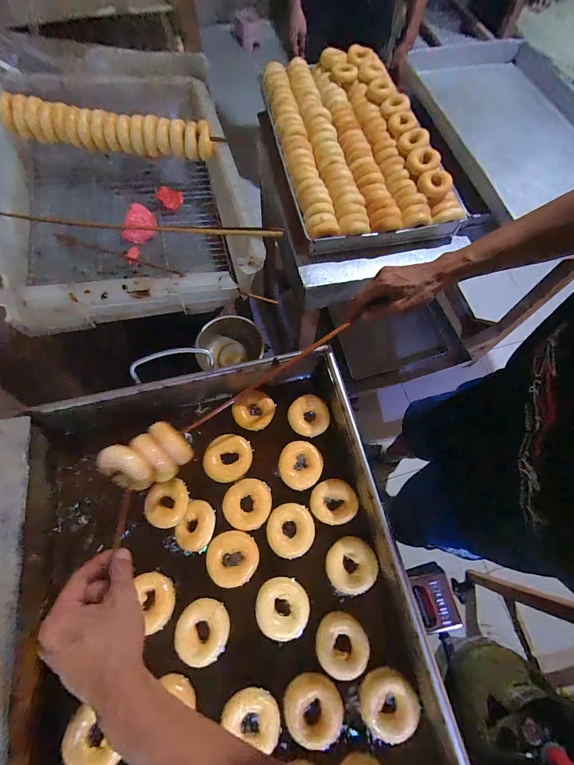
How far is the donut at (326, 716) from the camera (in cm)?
41.9
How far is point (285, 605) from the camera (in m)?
0.445
